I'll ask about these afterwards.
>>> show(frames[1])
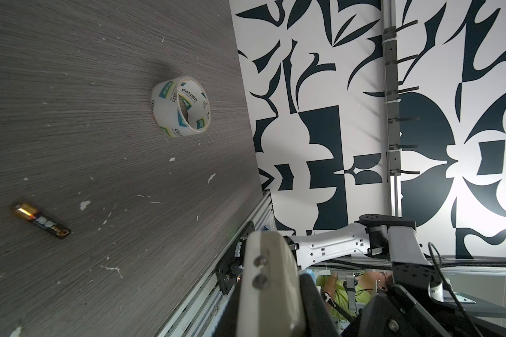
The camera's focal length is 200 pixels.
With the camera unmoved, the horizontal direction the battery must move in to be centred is right.
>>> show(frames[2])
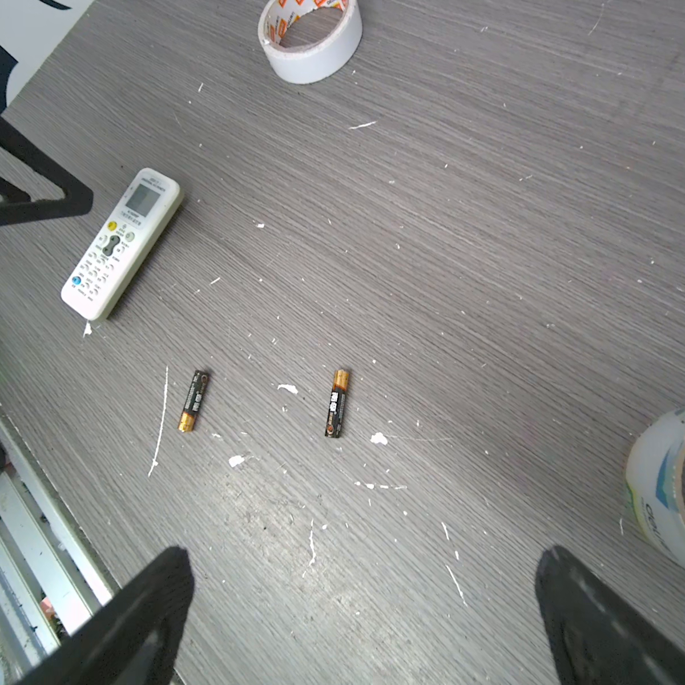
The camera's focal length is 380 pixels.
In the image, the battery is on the left.
